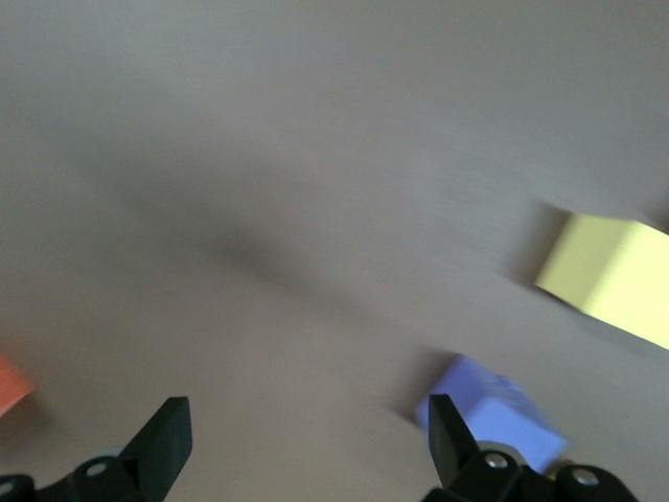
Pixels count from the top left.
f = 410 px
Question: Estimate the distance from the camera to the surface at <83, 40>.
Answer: 28.0 cm

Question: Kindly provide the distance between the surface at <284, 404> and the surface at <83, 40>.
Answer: 30.4 cm

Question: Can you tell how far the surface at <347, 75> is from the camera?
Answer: 27.9 cm

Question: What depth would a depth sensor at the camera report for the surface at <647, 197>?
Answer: 28.5 cm

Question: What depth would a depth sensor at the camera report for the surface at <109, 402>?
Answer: 32.5 cm

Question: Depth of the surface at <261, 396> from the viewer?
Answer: 32.0 cm

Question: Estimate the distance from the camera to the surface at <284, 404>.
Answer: 32.1 cm

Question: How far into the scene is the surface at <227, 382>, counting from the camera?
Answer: 31.9 cm

